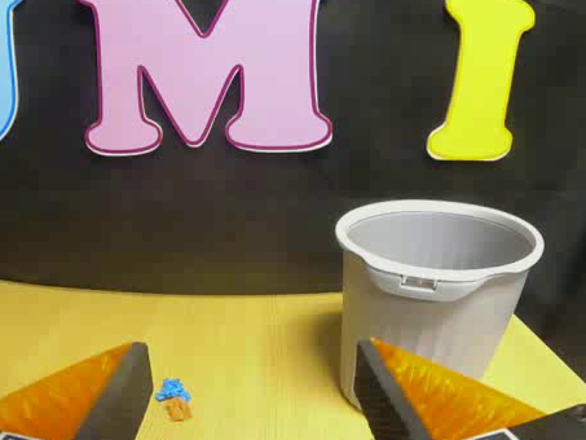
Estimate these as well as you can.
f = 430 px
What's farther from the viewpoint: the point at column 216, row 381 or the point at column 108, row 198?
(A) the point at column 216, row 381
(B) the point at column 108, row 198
(B) the point at column 108, row 198
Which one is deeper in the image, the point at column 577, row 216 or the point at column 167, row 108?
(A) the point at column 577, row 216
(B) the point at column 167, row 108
(A) the point at column 577, row 216
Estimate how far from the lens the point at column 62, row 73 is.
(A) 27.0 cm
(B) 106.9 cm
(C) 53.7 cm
(C) 53.7 cm
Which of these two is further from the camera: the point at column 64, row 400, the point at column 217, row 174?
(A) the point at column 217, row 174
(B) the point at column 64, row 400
(A) the point at column 217, row 174
